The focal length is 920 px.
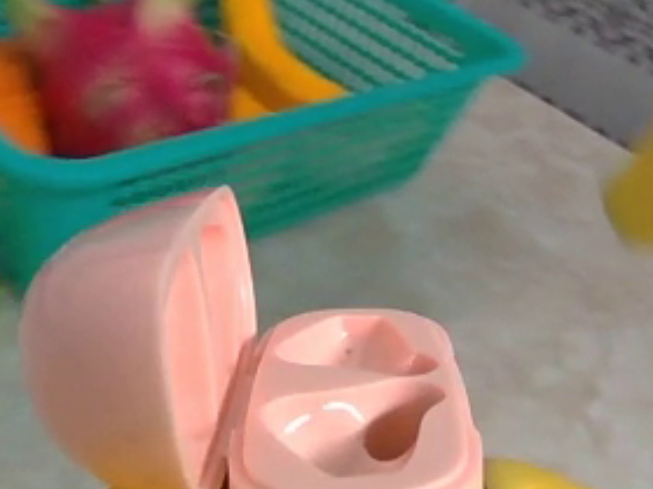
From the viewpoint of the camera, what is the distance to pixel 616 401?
47.7cm

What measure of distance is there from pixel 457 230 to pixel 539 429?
0.162 meters

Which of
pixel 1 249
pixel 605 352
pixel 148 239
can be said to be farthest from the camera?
pixel 605 352

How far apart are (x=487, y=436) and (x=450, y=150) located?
0.904 feet

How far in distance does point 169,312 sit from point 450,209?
53.3 cm

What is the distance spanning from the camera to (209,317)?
3.26 inches

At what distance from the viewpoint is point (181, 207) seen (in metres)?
0.085

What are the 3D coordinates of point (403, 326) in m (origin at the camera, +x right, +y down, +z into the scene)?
(0.008, 0.008, 0.093)

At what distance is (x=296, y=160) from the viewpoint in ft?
1.523

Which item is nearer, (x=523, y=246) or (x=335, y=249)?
(x=335, y=249)

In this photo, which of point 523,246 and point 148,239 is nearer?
point 148,239

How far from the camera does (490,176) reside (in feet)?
2.107

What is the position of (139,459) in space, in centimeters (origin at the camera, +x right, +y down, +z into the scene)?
(-1.4, 1.6, 6.9)

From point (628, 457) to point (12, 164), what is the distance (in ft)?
1.014

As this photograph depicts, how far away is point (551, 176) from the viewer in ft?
2.181

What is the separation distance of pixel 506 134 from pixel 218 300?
0.644m

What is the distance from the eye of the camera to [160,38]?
18.13 inches

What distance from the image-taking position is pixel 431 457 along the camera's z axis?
70 millimetres

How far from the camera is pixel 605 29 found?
31.87 inches

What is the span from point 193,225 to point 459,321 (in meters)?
0.430

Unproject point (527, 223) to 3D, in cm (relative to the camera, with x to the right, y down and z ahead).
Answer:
(13.2, -1.4, 60.1)

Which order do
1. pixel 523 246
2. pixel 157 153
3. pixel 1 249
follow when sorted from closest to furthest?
pixel 157 153 → pixel 1 249 → pixel 523 246
